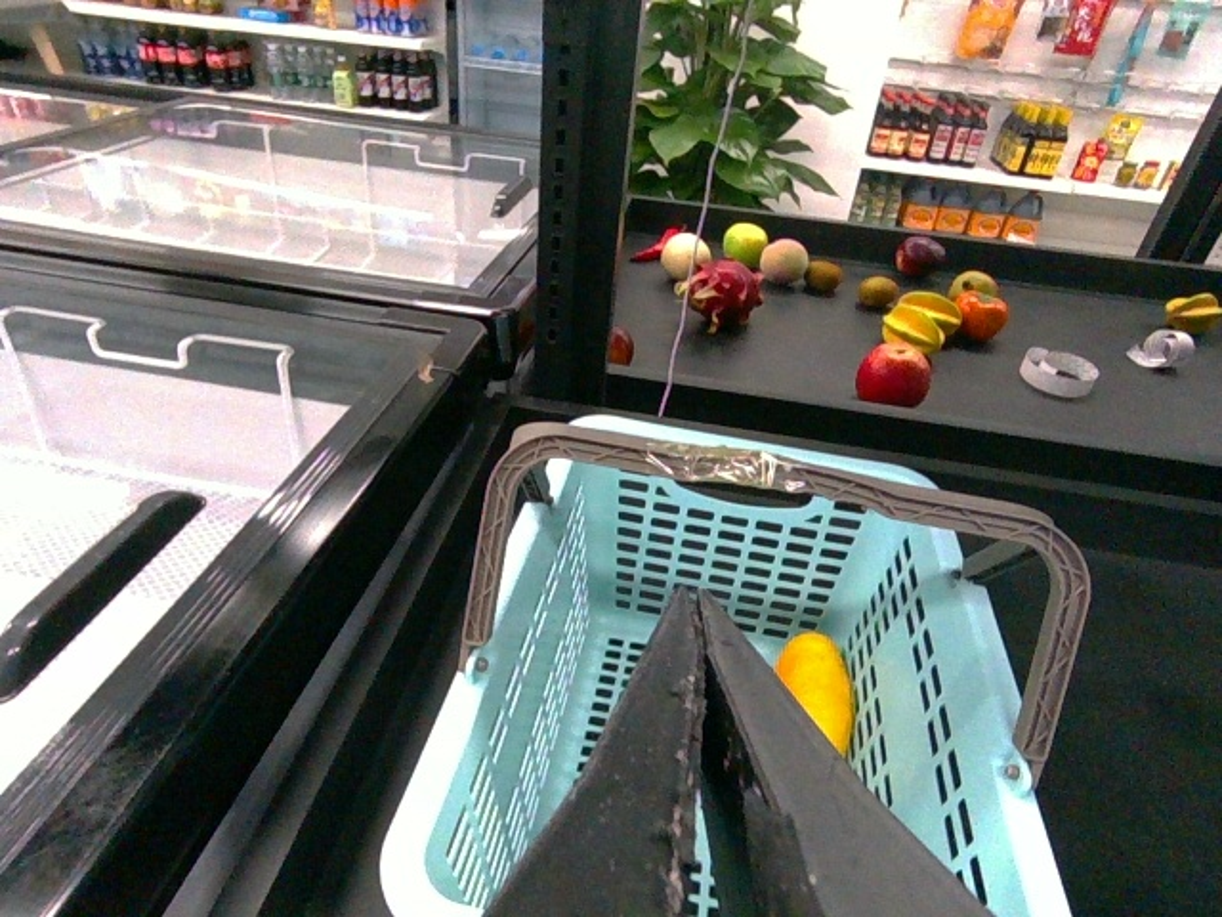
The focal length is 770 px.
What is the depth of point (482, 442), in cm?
82.3
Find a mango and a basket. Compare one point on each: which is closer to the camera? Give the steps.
Mango: at (820, 690), depth ~ 57.6 cm
Basket: at (415, 799), depth ~ 34.3 cm
Depths: 34.3 < 57.6
Closer to the camera: basket
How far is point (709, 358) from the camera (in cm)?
118.0
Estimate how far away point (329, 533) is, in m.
0.534
